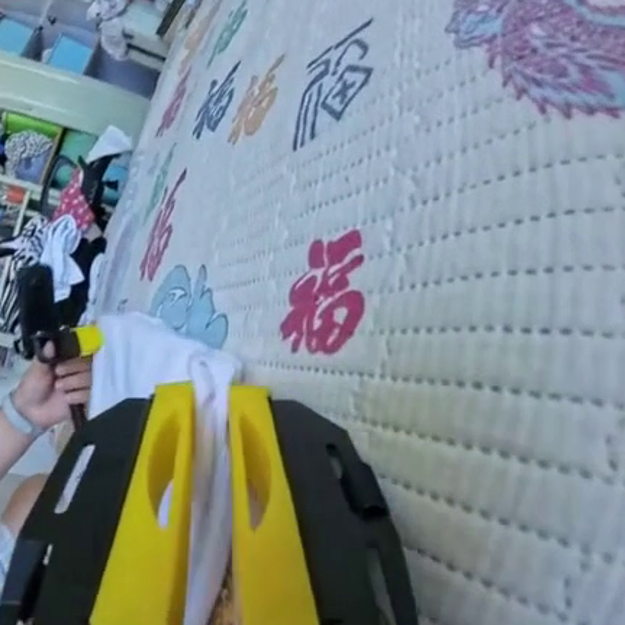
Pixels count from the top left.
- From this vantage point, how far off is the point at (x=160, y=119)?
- 61.3 centimetres
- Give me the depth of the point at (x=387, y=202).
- 12.4 centimetres
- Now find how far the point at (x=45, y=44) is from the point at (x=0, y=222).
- 122.5 centimetres
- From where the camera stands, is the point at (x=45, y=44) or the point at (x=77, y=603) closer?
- the point at (x=77, y=603)
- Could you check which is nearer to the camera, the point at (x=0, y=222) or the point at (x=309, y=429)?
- the point at (x=309, y=429)
